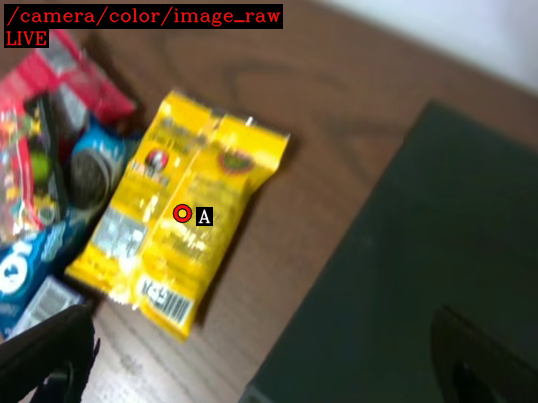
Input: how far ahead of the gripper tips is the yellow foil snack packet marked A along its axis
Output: 16.8 cm.
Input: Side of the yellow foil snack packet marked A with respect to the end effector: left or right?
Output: Left.
